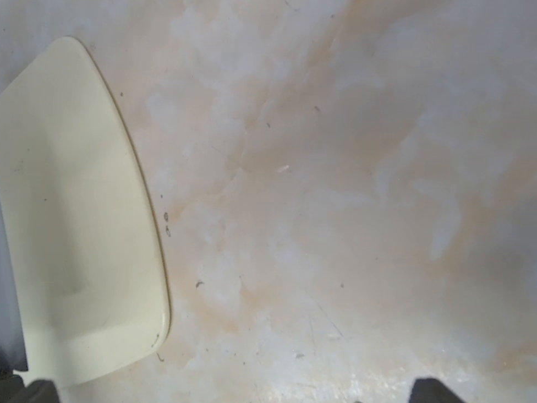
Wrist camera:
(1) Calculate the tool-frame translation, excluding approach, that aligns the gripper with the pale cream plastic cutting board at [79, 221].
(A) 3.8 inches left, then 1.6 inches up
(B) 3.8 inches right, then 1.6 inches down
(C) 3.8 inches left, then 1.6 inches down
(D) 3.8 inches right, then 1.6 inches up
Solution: C
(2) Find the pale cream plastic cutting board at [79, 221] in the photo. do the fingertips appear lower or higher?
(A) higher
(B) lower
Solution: B
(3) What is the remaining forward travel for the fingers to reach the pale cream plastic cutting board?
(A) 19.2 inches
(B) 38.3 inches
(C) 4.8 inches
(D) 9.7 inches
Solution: C
